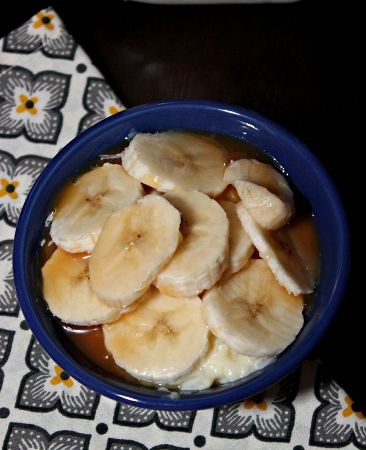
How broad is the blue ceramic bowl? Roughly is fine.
12cm.

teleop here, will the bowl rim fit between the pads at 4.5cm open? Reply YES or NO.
NO.

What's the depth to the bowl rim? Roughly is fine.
30cm.

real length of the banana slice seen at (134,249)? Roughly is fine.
4cm.

